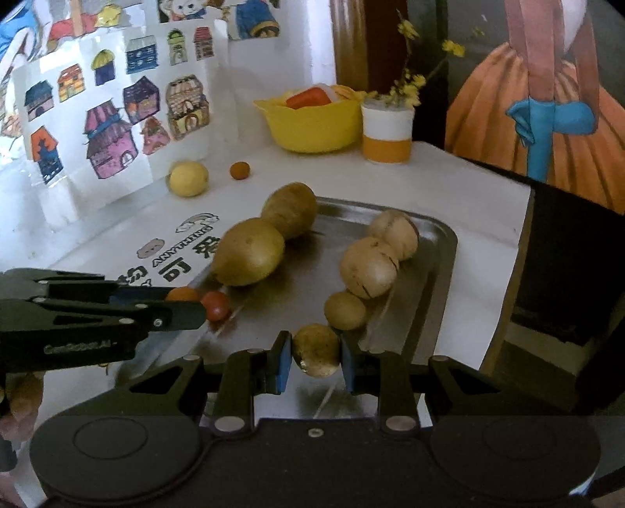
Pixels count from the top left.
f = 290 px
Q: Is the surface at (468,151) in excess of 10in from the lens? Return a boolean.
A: true
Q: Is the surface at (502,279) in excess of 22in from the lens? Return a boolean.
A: false
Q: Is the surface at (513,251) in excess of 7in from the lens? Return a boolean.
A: true
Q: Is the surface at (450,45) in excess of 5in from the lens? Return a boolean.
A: true
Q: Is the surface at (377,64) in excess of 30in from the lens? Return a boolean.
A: false
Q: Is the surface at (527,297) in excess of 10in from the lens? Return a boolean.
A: true
